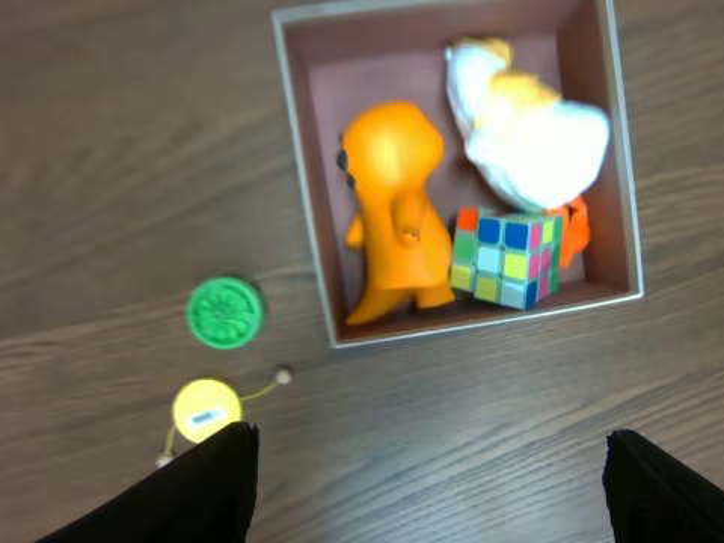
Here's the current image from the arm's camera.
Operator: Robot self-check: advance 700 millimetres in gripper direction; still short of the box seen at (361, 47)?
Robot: No
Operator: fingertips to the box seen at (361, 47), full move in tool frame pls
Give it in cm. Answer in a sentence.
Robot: In gripper coordinates, the offset from the fingertips to the box seen at (361, 47) is 5.1 centimetres left, 6.4 centimetres up and 29.6 centimetres forward.
